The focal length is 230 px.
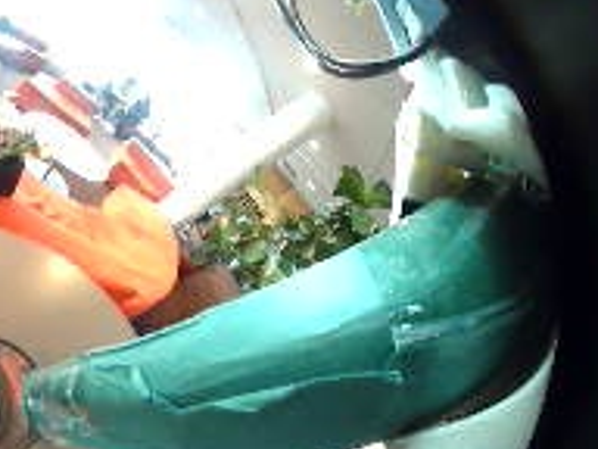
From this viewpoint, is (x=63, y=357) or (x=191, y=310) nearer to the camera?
(x=63, y=357)

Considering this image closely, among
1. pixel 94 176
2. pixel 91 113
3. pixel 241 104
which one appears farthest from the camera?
pixel 241 104

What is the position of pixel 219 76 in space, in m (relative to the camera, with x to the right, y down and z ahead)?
(-1.131, -2.937, 4.283)

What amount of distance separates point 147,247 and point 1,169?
4.944 feet

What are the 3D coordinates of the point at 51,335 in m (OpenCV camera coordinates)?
(-0.489, 0.227, 0.254)

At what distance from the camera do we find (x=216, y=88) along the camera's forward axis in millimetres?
4357

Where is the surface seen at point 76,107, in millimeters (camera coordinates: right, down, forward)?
(-2556, -1851, 2080)

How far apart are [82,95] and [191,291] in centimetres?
336.1

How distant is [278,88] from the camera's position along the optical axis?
15.028ft

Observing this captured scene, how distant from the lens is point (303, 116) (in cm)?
368.3

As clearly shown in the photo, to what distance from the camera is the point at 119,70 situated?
3.18 metres

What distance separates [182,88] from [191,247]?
3127mm

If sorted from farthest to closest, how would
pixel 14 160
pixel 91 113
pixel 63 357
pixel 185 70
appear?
pixel 185 70 → pixel 91 113 → pixel 14 160 → pixel 63 357

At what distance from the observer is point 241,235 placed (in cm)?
239.1

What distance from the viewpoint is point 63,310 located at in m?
0.33

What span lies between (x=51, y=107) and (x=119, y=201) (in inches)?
64.87

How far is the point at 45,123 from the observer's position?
1.09m

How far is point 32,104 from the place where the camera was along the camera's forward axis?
146.9 cm

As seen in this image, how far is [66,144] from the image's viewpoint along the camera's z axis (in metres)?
1.22

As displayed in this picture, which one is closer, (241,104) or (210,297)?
(210,297)

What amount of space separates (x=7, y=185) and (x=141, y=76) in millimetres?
4407

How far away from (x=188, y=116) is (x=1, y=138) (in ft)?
14.51

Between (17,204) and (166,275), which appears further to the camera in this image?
(166,275)
